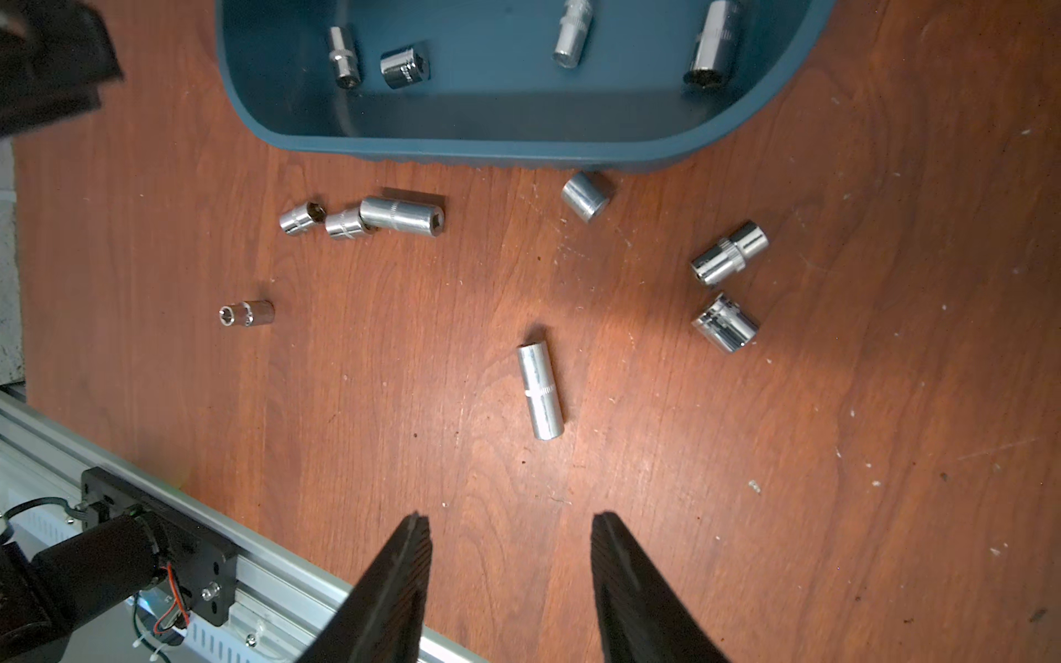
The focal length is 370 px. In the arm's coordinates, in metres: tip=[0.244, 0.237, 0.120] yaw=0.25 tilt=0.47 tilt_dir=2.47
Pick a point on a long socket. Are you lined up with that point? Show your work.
Long socket: pixel (540, 391)
Where the gripper would land: (581, 410)
Gap right in the picture ~ -0.020 m
Gap up in the picture ~ 0.011 m
Picture right, in the arm's axes = (cos(yaw), sin(yaw)) = (cos(0.25), sin(0.25)) = (0.969, 0.247)
Picture up, in the arm's axes = (-sin(yaw), cos(yaw)) = (-0.247, 0.969)
Move = gap right * picture right + gap up * picture up = -0.020 * (0.969, 0.247) + 0.011 * (-0.247, 0.969) = (-0.022, 0.006) m
Goal = tip + move = (0.244, 0.237) + (-0.022, 0.006) = (0.222, 0.243) m
Distance to move = sqrt((-0.022)**2 + 0.006**2) = 0.023 m
Lined up (within 0.02 m)? 0.023 >= 0.02, so no
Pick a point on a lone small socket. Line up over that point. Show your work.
Lone small socket: pixel (246, 314)
Where the gripper would land: (581, 410)
Gap right in the picture ~ -0.222 m
Gap up in the picture ~ 0.044 m
Picture right, in the arm's axes = (cos(yaw), sin(yaw)) = (cos(0.25), sin(0.25)) = (0.969, 0.247)
Picture up, in the arm's axes = (-sin(yaw), cos(yaw)) = (-0.247, 0.969)
Move = gap right * picture right + gap up * picture up = -0.222 * (0.969, 0.247) + 0.044 * (-0.247, 0.969) = (-0.226, -0.012) m
Goal = tip + move = (0.244, 0.237) + (-0.226, -0.012) = (0.018, 0.225) m
Distance to move = sqrt((-0.226)**2 + (-0.012)**2) = 0.226 m
Lined up already (within 0.02 m)? 0.226 >= 0.02, so no
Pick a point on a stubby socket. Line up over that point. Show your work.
Stubby socket: pixel (586, 196)
Where the gripper would land: (581, 410)
Gap right in the picture ~ 0.002 m
Gap up in the picture ~ 0.102 m
Picture right, in the arm's axes = (cos(yaw), sin(yaw)) = (cos(0.25), sin(0.25)) = (0.969, 0.247)
Picture up, in the arm's axes = (-sin(yaw), cos(yaw)) = (-0.247, 0.969)
Move = gap right * picture right + gap up * picture up = 0.002 * (0.969, 0.247) + 0.102 * (-0.247, 0.969) = (-0.023, 0.099) m
Goal = tip + move = (0.244, 0.237) + (-0.023, 0.099) = (0.221, 0.336) m
Distance to move = sqrt((-0.023)**2 + 0.099**2) = 0.102 m
Lined up already (within 0.02 m)? 0.102 >= 0.02, so no
